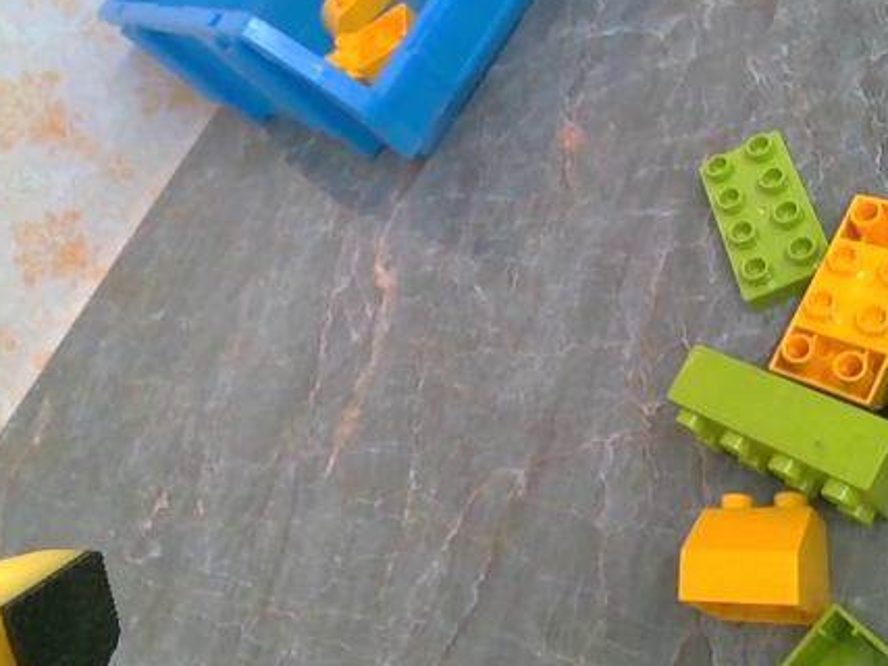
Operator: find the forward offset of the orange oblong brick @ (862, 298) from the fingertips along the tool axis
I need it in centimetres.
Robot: Around 14.8 cm.
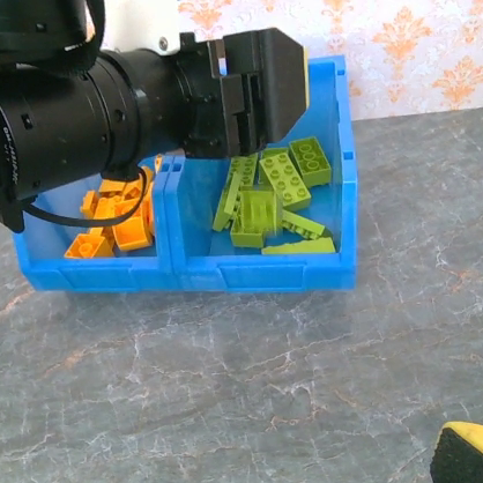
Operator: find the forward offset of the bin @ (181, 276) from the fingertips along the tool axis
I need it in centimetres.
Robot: Around 29.1 cm.
